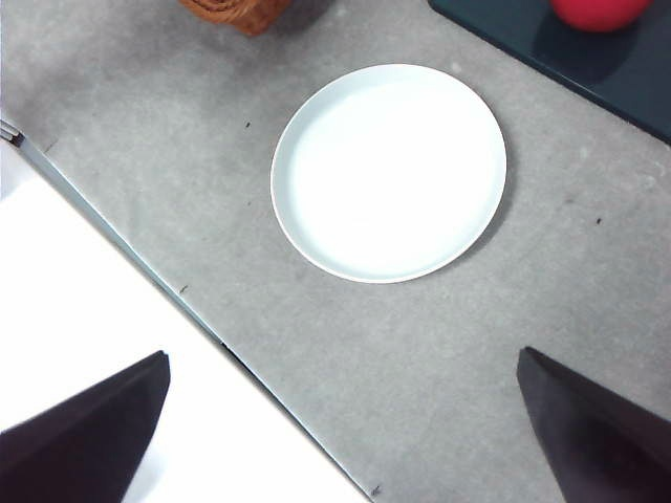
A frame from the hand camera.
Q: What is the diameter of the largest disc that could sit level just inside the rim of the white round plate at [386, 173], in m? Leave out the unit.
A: 0.177
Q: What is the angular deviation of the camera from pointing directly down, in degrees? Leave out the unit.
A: 20
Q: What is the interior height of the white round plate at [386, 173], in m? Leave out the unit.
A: 0.013
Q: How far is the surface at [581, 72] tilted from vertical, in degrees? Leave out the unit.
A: 87
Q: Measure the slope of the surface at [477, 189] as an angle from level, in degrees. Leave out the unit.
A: 15
